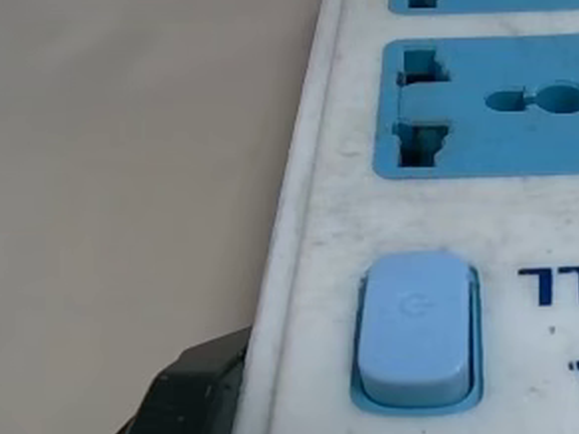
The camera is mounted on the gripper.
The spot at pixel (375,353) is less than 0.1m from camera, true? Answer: yes
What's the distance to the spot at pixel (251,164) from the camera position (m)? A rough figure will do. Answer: approx. 0.16m
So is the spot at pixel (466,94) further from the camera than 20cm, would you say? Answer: no
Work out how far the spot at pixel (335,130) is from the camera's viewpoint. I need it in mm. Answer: approx. 107mm
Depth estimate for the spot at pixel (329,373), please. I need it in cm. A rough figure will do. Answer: approx. 8cm
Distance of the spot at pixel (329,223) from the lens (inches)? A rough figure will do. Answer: approx. 4in
